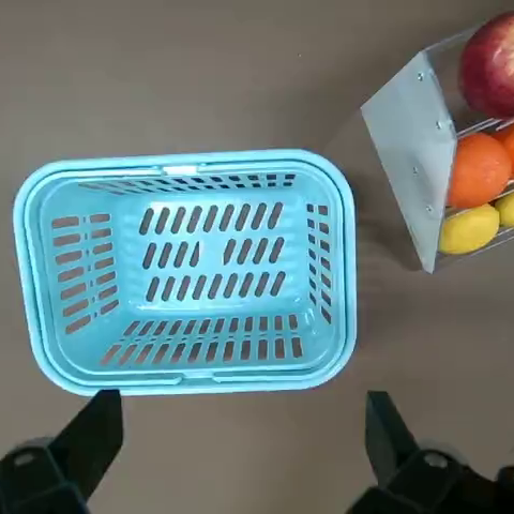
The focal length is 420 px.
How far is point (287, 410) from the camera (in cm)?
60.9
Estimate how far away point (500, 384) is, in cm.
60.1
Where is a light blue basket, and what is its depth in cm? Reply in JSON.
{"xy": [182, 273], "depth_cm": 57.8}
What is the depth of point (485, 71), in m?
0.311
